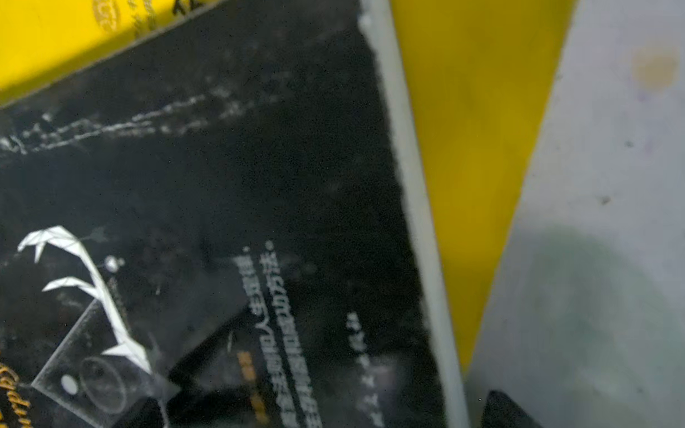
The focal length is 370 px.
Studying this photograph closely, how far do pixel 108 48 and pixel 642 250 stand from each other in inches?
5.30

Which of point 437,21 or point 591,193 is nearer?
point 437,21

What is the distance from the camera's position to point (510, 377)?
10.0 centimetres

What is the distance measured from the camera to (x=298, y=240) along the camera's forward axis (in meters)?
0.071

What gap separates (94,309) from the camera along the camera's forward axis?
3.74 inches

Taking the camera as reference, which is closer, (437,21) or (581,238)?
(437,21)

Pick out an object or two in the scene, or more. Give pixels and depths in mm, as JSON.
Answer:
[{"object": "bright yellow book", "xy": [4, 1], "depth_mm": 98}]

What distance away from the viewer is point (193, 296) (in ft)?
0.275

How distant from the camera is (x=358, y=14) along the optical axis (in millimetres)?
57

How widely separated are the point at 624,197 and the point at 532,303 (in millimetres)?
29

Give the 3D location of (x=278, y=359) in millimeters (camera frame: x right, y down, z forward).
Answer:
(-14, 29, 81)

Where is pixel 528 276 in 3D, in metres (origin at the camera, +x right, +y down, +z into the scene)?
(0.043, 0.014, 0.093)

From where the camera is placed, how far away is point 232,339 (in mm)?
84

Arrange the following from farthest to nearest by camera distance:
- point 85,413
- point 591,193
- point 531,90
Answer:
point 85,413 → point 591,193 → point 531,90

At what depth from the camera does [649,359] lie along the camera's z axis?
0.090 m

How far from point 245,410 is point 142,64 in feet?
0.245

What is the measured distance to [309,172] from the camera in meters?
0.067
